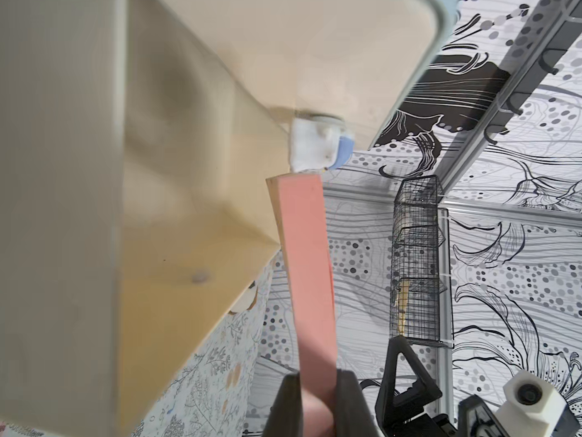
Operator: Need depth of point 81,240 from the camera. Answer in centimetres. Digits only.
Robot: 6.1
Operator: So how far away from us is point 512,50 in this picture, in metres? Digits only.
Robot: 0.399
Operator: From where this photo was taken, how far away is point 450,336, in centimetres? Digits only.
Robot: 63.5
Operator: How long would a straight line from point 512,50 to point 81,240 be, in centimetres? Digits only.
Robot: 56.1
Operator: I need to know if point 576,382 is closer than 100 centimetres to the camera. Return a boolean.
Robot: true
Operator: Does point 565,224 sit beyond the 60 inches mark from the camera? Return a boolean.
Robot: false
